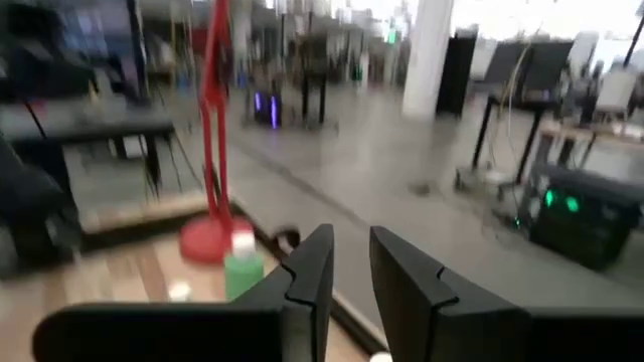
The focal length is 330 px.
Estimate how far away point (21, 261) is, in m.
0.552
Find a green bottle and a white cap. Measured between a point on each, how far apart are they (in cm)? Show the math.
Green bottle: pixel (243, 261), depth ~ 39.7 cm
White cap: pixel (243, 236), depth ~ 40.5 cm
Difference in the image plane ~ 2.9 cm
Depth difference = 40.5 - 39.7 = 0.8 cm
Total distance = sqrt(difference in the image plane**2 + depth difference**2) = sqrt(2.9**2 + 0.8**2) = 3.0 cm
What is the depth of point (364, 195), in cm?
314.0
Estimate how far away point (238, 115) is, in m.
5.628
